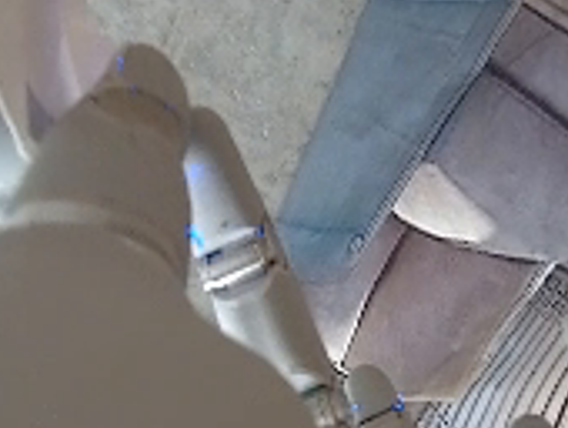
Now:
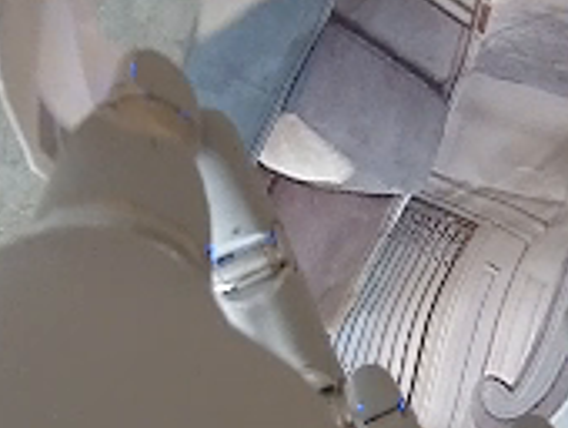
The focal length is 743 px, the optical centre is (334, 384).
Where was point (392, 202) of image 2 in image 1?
[534, 268]
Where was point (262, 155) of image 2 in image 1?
[396, 205]
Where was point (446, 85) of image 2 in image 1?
out of view
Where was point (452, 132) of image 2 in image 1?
out of view
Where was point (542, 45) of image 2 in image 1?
out of view
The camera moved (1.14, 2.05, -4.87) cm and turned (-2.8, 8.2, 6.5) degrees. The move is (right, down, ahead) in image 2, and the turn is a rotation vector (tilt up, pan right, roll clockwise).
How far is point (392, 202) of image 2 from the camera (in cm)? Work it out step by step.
Match in image 1: (534, 268)
Lens distortion: small, but non-square pixels can throw off triangulation
Depth ≈ 68.0 cm
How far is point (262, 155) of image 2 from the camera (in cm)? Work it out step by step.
Match in image 1: (396, 205)
Lens distortion: small, but non-square pixels can throw off triangulation
Depth ≈ 76.2 cm
